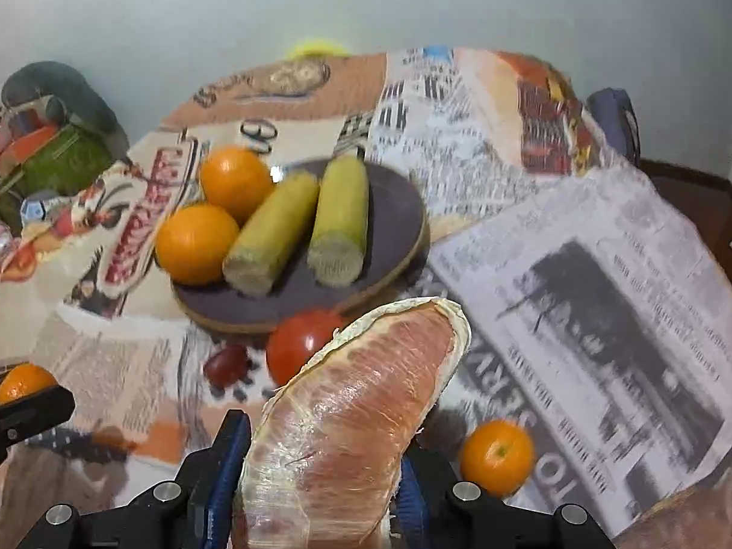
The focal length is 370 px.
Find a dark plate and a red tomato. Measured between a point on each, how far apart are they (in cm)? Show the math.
Dark plate: pixel (398, 218), depth ≈ 24.6 cm
Red tomato: pixel (301, 335), depth ≈ 17.1 cm
Offset in the image plane ≈ 10.3 cm
Depth offset = 24.6 - 17.1 = 7.5 cm
Straight-line distance = √(offset in the image plane² + depth offset²) = √(10.3² + 7.5²) = 12.7 cm
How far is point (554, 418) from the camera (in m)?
0.16
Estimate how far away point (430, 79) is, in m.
0.39
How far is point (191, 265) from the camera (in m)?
0.24
